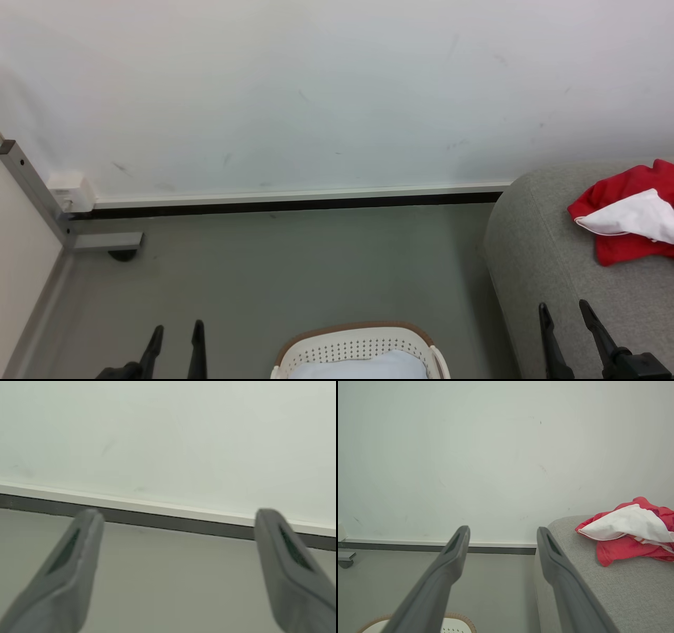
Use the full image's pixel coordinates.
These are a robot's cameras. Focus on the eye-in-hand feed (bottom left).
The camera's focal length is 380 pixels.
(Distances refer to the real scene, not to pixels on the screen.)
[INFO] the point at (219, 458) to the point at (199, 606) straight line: 29.8 centimetres.
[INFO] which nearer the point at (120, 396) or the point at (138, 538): The point at (120, 396).
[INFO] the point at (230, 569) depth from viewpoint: 81.7 centimetres.
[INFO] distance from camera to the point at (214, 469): 80.2 centimetres.
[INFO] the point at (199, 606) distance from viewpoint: 72.9 centimetres.
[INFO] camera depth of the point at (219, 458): 78.6 centimetres.
